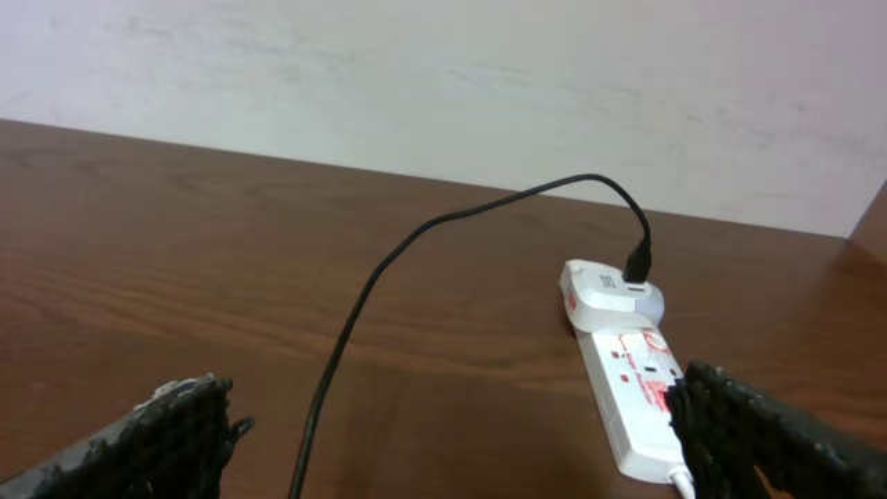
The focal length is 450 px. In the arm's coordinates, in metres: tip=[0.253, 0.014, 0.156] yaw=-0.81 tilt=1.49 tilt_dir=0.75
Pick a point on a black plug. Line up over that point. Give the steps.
Black plug: pixel (639, 264)
Where the gripper would land: below the picture
Offset right in the picture: about 0.161 m
Offset up in the picture: about 0.225 m
Picture right, in the arm's axes = (cos(yaw), sin(yaw)) = (cos(-0.81), sin(-0.81)) = (0.689, -0.724)
Picture up, in the arm's axes = (-sin(yaw), cos(yaw)) = (0.724, 0.689)
Move = offset right * picture right + offset up * picture up = 0.161 * (0.689, -0.724) + 0.225 * (0.724, 0.689) = (0.274, 0.038) m
Target = tip + move = (0.253, 0.014) + (0.274, 0.038) = (0.527, 0.052) m
Distance to move = sqrt(0.274^2 + 0.038^2) = 0.277 m
Already lined up (within 0.02 m)? 0.277 >= 0.02, so no
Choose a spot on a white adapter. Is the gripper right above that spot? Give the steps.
White adapter: pixel (614, 307)
Where the gripper would land: below the picture
Offset right in the picture: about 0.142 m
Offset up in the picture: about 0.203 m
Picture right, in the arm's axes = (cos(yaw), sin(yaw)) = (cos(-0.81), sin(-0.81)) = (0.689, -0.724)
Picture up, in the arm's axes = (-sin(yaw), cos(yaw)) = (0.724, 0.689)
Move = offset right * picture right + offset up * picture up = 0.142 * (0.689, -0.724) + 0.203 * (0.724, 0.689) = (0.245, 0.037) m
Target = tip + move = (0.253, 0.014) + (0.245, 0.037) = (0.498, 0.051) m
Distance to move = sqrt(0.245^2 + 0.037^2) = 0.248 m
Lined up (within 0.02 m)? 0.248 >= 0.02, so no
